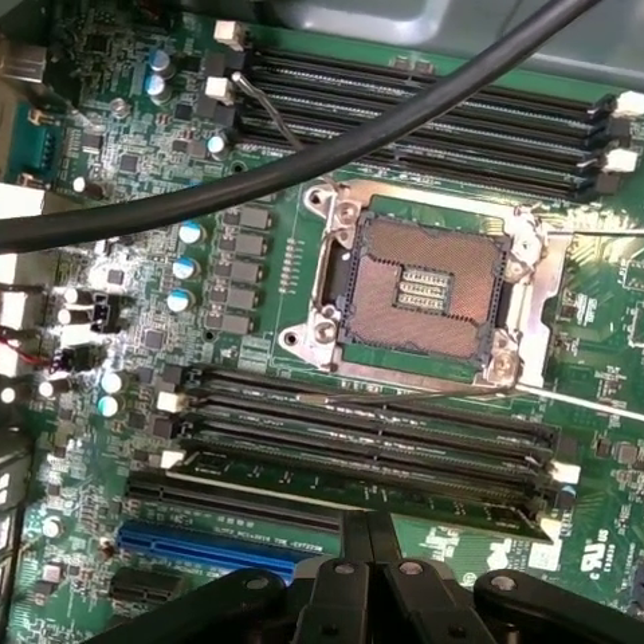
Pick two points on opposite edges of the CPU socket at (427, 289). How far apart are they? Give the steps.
Physical span: about 8.6 cm
Edges: (316, 270), (541, 310)
Apparent span = sqrt((541 - 316)^2 + (310 - 270)^2) = 229 px
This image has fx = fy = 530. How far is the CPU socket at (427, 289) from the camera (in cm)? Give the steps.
Depth = focal length * physical span / apparent span = 530 * 8.6 / 229 = 19.9 cm
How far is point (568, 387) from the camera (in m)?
0.209
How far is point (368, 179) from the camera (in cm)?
20.8
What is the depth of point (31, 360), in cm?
18.3
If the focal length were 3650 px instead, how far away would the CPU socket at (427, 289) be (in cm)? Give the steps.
Depth = focal length * physical span / apparent span = 3650 * 8.6 / 229 = 137.1 cm
